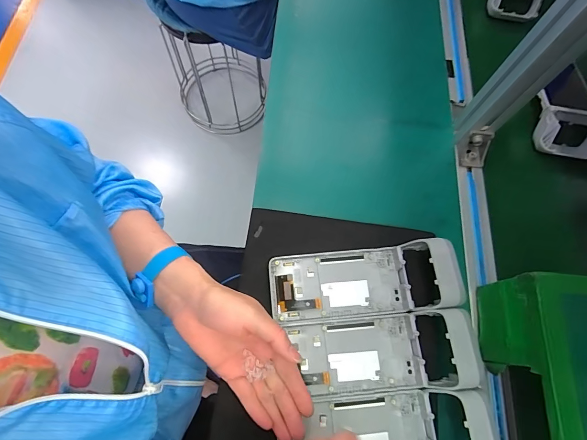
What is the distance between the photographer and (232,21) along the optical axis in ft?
2.504

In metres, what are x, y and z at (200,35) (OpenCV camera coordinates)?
(-0.252, -0.501, 0.861)

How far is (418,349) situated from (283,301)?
0.163 metres

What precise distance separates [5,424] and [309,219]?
1.089 ft

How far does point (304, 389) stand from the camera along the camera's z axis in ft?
1.078

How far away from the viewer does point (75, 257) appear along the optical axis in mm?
233

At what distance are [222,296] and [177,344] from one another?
0.686 ft

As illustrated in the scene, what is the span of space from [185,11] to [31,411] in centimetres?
84.5

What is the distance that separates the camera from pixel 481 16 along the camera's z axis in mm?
604

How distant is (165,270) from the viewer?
0.337 m

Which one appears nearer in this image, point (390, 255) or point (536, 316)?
point (536, 316)

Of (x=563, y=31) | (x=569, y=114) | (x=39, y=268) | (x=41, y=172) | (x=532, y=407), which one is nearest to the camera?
(x=39, y=268)

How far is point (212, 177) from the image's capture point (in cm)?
142.4

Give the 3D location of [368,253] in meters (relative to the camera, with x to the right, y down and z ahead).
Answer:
(0.096, 0.042, 0.406)

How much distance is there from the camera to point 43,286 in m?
0.231

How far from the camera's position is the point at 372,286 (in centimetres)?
39.1

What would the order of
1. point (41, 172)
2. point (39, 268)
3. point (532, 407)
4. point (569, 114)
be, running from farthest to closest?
1. point (569, 114)
2. point (532, 407)
3. point (41, 172)
4. point (39, 268)

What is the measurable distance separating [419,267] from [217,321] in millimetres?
269

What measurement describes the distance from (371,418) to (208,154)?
1.254 metres

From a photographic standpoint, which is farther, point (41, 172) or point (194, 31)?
point (194, 31)

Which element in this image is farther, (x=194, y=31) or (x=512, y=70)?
(x=194, y=31)

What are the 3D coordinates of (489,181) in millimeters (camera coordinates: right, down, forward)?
(351, -68, 568)

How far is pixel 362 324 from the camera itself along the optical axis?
0.381m
